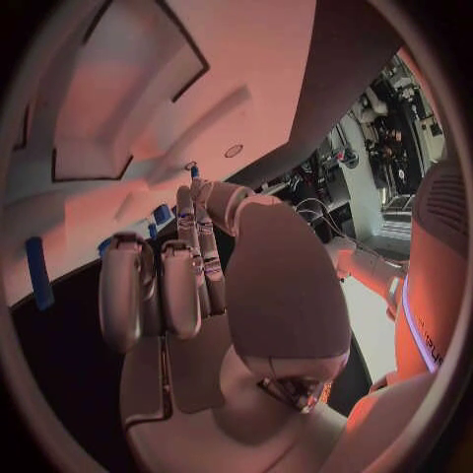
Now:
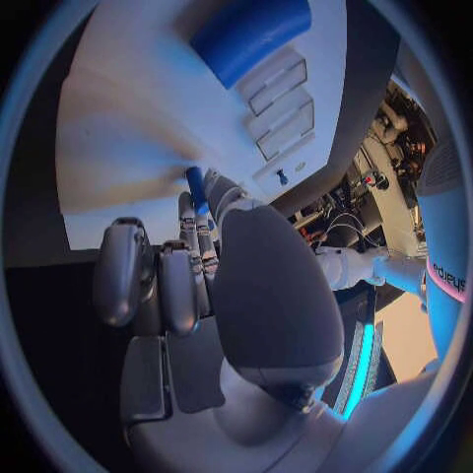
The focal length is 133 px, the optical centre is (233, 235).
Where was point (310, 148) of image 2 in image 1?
[249, 120]
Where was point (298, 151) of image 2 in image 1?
[215, 129]
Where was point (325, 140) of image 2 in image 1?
[281, 106]
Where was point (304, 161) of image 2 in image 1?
[240, 141]
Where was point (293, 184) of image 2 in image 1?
[234, 170]
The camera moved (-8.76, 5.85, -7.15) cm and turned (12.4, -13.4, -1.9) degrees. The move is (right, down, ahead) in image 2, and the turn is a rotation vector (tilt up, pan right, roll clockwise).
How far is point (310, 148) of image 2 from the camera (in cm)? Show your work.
Match in image 1: (249, 120)
Lens distortion: too large to triangulate
Depth by eye: about 18.5 cm
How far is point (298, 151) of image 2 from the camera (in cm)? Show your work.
Match in image 1: (215, 129)
Lens distortion: too large to triangulate
Depth by eye: about 17.4 cm
